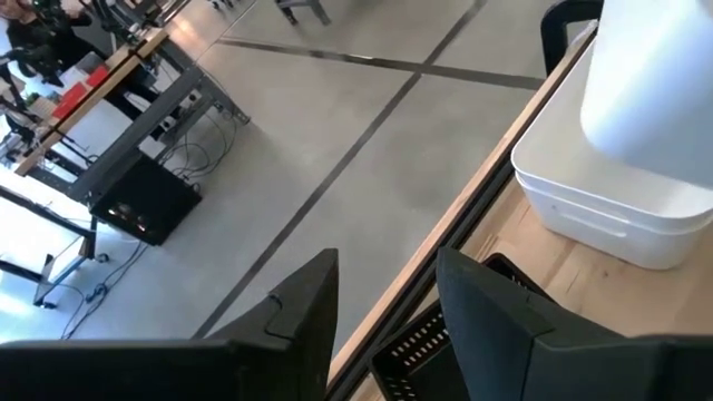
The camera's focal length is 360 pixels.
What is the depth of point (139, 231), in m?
2.564
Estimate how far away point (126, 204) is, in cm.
248.0
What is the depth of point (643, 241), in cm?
27.5
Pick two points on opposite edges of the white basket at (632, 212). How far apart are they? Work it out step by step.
Physical span ≈ 16.9 cm
Opposite edges: (544, 108), (675, 264)
Apparent span = sqrt((675 - 544)^2 + (264 - 108)^2) = 204 px
